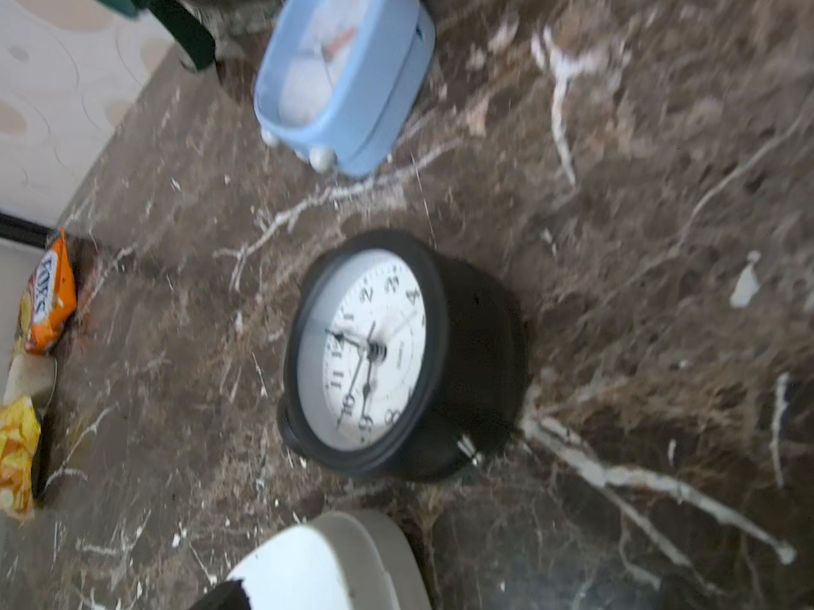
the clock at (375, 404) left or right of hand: left
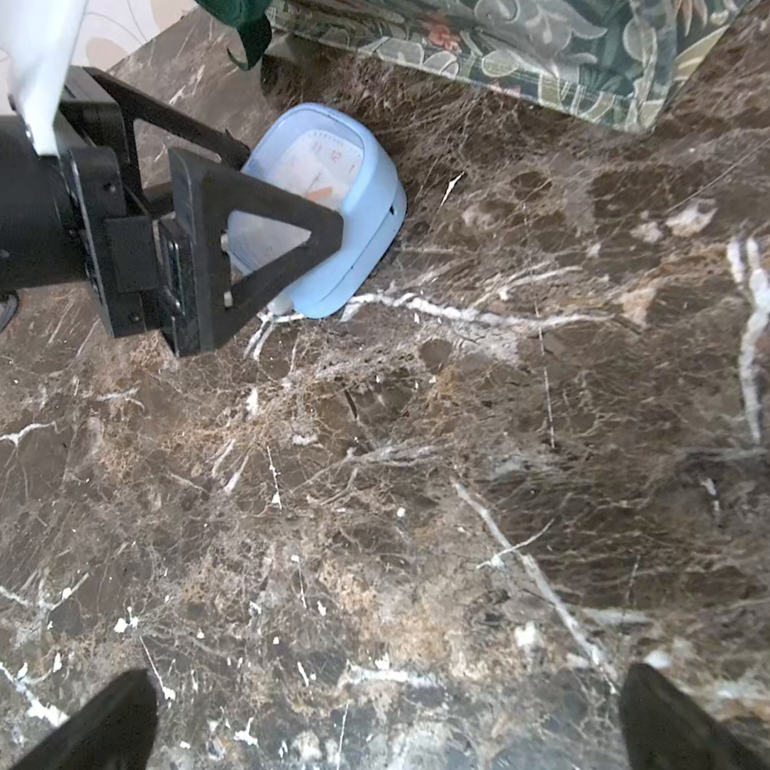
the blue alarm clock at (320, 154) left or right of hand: left
